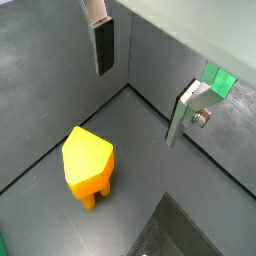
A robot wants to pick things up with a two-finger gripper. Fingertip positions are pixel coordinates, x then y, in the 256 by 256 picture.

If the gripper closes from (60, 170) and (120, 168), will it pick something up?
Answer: Yes

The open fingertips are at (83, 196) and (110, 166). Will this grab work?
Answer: No

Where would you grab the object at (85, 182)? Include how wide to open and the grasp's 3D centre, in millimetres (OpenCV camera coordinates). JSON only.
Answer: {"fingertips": [[61, 185], [118, 152]], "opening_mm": 88, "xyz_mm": [-48, 43, 229]}

